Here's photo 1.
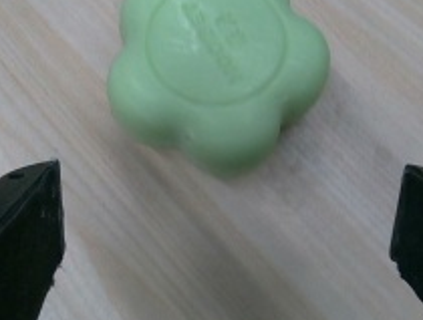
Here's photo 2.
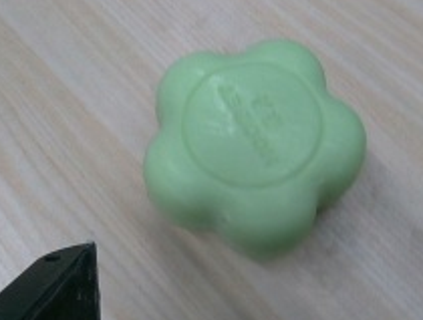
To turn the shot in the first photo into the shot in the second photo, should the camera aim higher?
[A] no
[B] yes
[B] yes
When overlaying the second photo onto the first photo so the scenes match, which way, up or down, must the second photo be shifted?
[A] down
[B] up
[B] up
